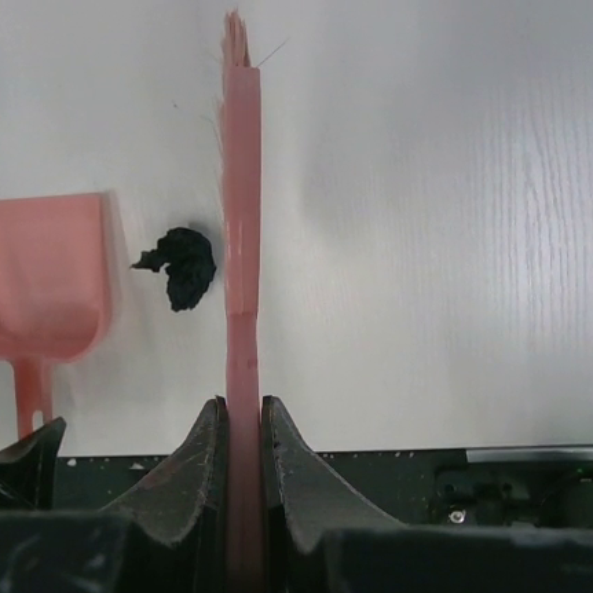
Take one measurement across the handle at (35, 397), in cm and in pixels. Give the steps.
Real span ~ 2.7 cm
Opposite edges: (17, 399), (51, 396)
Span in the image = sqrt((51 - 17)**2 + (399 - 396)**2) = 34 px
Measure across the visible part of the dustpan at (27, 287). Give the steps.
Real span ~ 16.9 cm
Opposite edges: (21, 200), (37, 412)
Span in the image = sqrt((37 - 21)**2 + (412 - 200)**2) = 213 px
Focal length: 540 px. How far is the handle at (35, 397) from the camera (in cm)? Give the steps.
Distance from the camera = focal length * real span / span in the image = 540 * 2.7 / 34 = 42.9 cm
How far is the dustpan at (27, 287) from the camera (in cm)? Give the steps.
Distance from the camera = focal length * real span / span in the image = 540 * 16.9 / 213 = 42.8 cm
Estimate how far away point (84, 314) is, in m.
0.437
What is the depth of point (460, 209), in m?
0.347
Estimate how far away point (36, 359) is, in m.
0.428
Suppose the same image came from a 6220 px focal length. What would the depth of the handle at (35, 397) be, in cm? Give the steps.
Distance from the camera = focal length * real span / span in the image = 6220 * 2.7 / 34 = 493.9 cm
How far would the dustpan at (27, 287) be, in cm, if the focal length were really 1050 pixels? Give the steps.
Distance from the camera = focal length * real span / span in the image = 1050 * 16.9 / 213 = 83.3 cm
